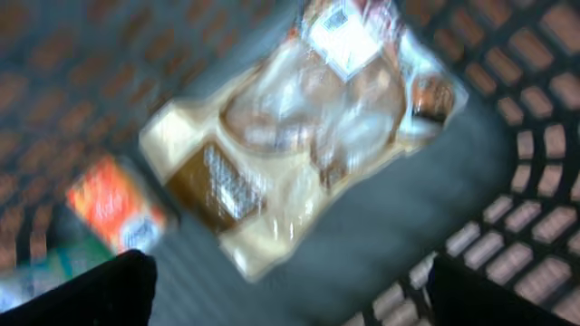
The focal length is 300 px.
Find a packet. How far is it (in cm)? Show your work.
Position in the image: (110, 199)
Endpoints: (85, 172), (154, 242)
Apparent size = √((154 - 85)² + (242 - 172)²) = 98 px
True size ≈ 7.9 cm
Depth = focal length × true size / apparent size = 300 × 7.9 / 98 = 24.2 cm
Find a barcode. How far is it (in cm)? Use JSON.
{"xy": [335, 22], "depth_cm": 22.2}
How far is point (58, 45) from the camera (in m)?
0.14
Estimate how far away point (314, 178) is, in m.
0.22
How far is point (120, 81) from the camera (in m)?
0.19
